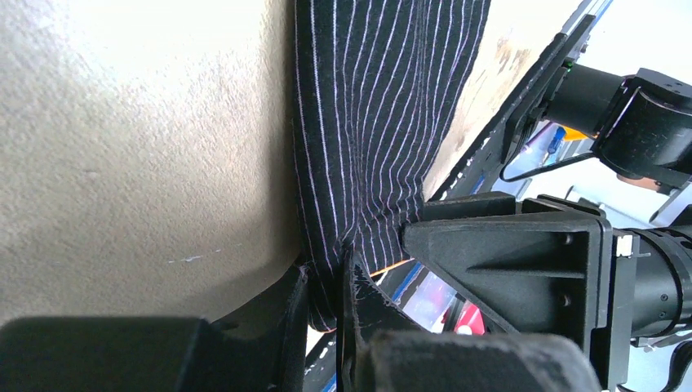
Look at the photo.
1. Where along the depth axis is the spot at (525, 278), counting from the camera?
about 162 mm
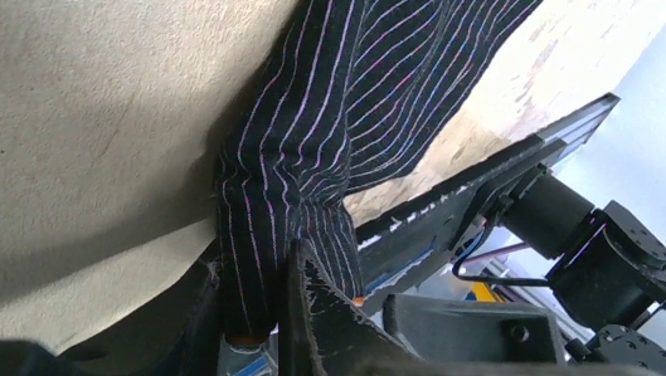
2. Where along the depth axis is the spot at (253, 34), counting from the camera?
about 119 mm
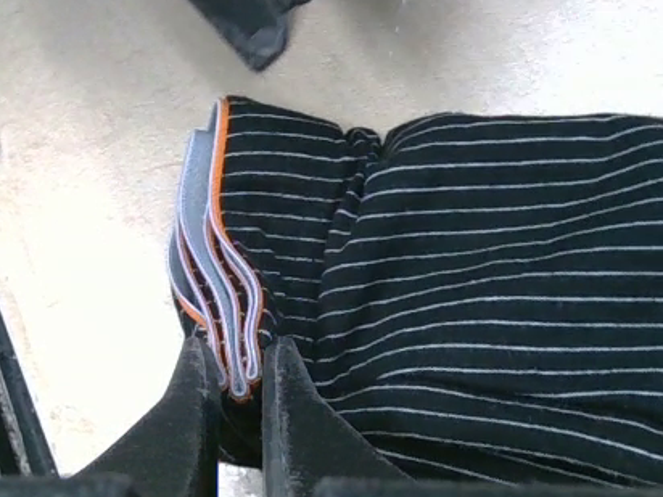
3. Where along the depth axis is the spot at (390, 290), counting from the camera?
about 162 mm
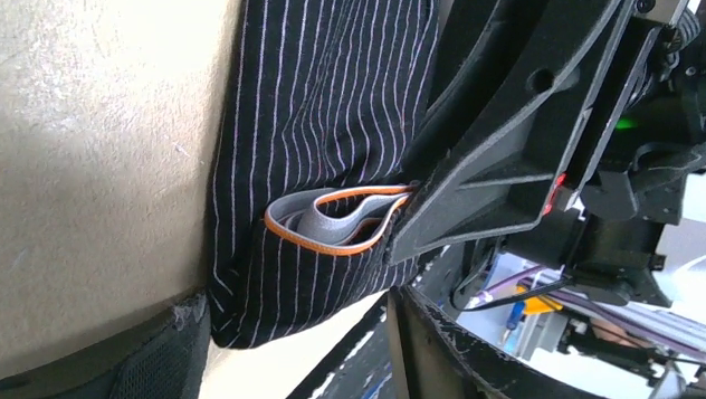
4. Where along the depth axis is the spot at (297, 158), counting from the camera?
about 146 mm
